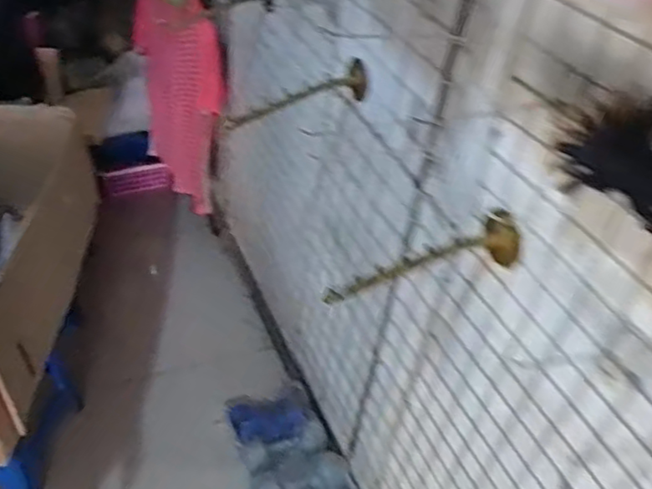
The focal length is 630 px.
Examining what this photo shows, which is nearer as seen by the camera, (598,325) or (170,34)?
(598,325)

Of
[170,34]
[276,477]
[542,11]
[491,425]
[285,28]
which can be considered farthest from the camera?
[170,34]

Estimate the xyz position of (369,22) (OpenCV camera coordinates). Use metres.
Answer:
(0.066, -0.358, 1.026)

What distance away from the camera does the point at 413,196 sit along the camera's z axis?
1.037 m

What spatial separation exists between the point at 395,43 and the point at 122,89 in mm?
1391

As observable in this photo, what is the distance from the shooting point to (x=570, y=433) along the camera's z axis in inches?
32.93

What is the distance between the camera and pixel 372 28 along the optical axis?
102.7 centimetres

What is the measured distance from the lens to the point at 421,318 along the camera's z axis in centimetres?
111.5

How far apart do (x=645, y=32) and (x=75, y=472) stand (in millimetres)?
1558

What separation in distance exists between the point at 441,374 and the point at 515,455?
18.1 cm

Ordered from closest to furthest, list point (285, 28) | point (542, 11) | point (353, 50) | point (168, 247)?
1. point (542, 11)
2. point (353, 50)
3. point (285, 28)
4. point (168, 247)

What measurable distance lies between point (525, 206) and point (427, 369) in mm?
424

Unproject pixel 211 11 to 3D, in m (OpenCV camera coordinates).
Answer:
(-0.308, -0.621, 1.625)

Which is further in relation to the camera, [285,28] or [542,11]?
[285,28]

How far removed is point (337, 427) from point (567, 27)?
111.3cm

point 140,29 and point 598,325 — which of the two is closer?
point 598,325

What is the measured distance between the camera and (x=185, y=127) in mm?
2054

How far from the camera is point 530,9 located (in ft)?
2.344

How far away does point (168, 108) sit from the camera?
2029 mm

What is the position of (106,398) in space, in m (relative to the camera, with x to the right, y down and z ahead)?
(-0.635, 0.443, 1.752)

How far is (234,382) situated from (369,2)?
123.3 cm

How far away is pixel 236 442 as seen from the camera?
1.614 meters

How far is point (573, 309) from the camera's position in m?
0.778
